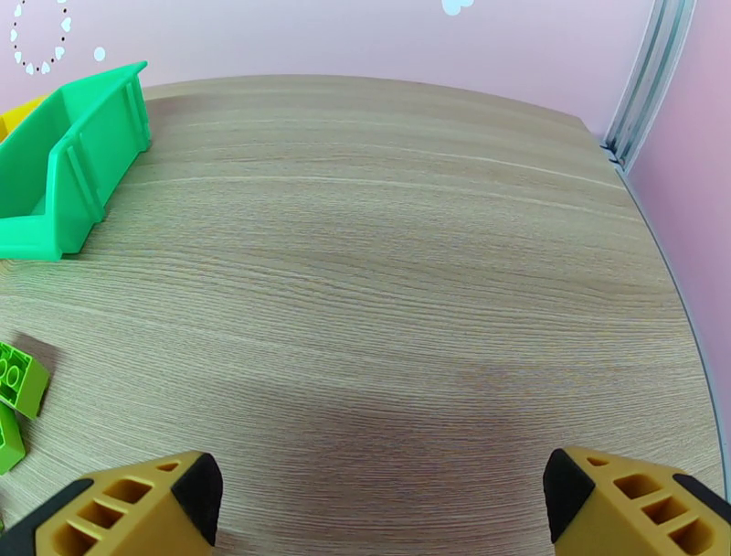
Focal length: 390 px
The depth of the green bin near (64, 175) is 0.17 m.
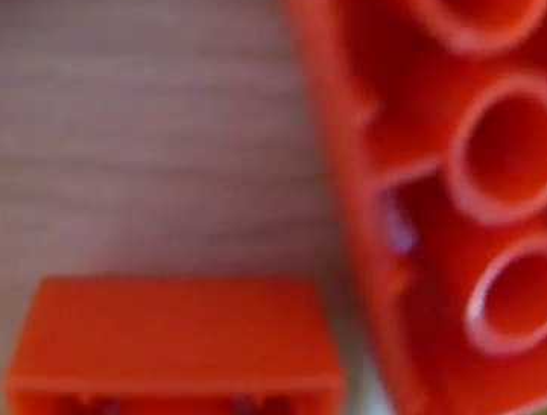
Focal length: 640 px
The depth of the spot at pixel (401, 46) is 0.06 m.
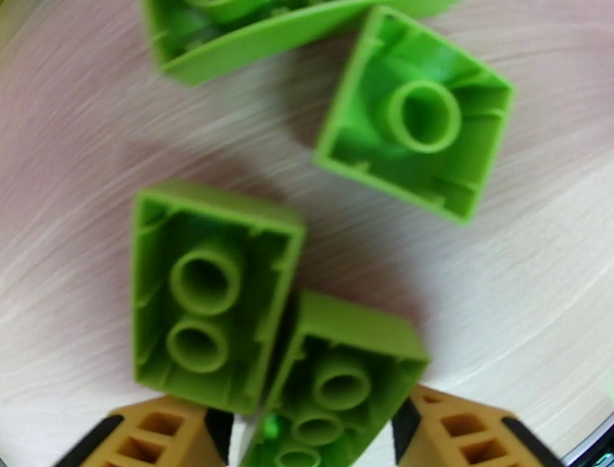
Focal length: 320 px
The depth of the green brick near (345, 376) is 0.07 m.
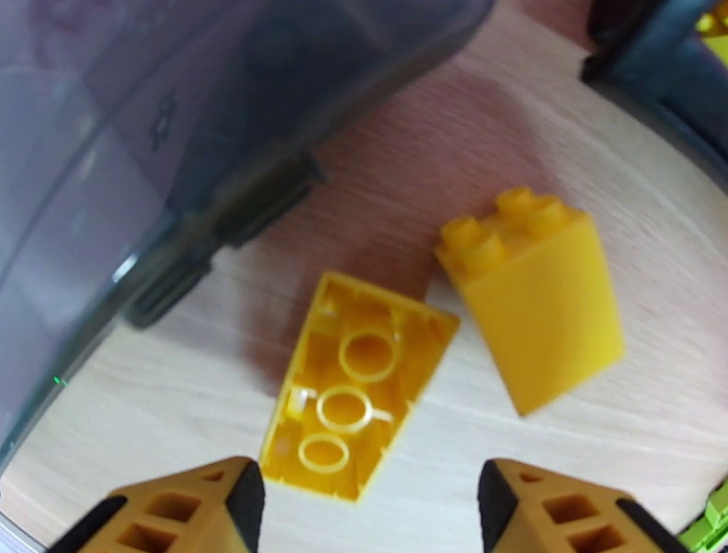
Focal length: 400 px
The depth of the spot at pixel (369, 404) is 0.10 m.
